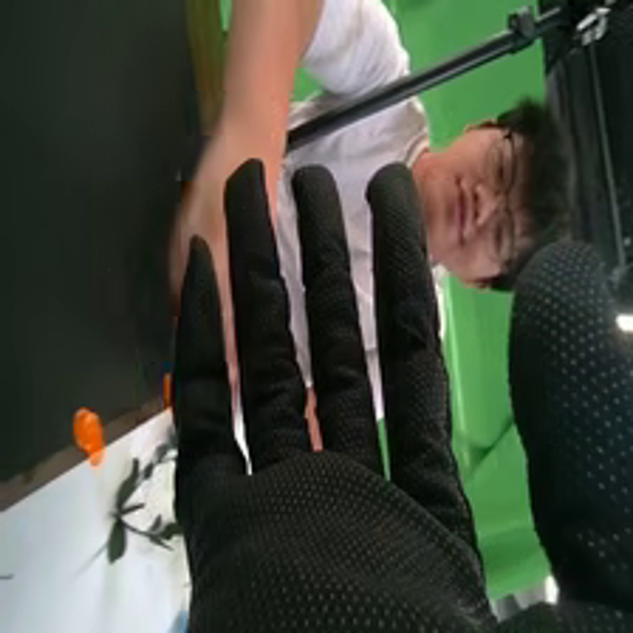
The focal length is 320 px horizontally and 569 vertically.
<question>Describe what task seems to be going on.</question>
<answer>A person seems to be testing or setting up a black-gloved hand in front of the camera.</answer>
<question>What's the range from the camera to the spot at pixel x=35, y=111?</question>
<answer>Somewhere near 18 cm.</answer>
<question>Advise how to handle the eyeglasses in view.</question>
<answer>Hold them gently by the frame, avoiding the lenses.</answer>
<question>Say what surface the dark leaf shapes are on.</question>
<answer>on the white surface</answer>
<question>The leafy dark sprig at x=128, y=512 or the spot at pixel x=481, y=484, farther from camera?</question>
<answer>The spot at pixel x=481, y=484 is farther.</answer>
